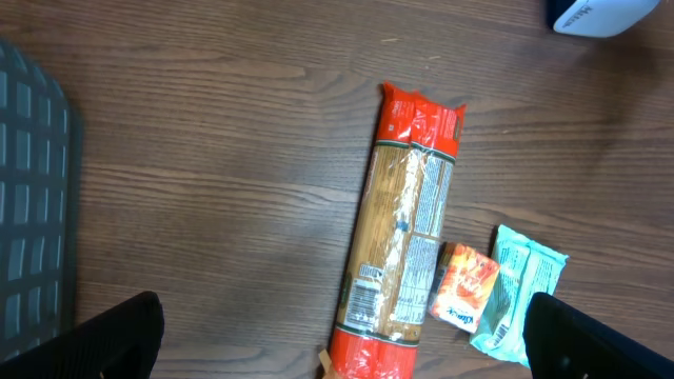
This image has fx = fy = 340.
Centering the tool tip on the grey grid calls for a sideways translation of 22.6 centimetres to the left.
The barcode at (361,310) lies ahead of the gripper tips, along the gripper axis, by 16.4 centimetres.
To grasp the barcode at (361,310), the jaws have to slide right.
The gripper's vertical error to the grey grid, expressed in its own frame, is 1.9 centimetres up.
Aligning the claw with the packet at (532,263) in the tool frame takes 19.8 centimetres to the right and 14.8 centimetres down.
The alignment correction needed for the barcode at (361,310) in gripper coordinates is 2.1 centimetres to the right and 16.6 centimetres down.
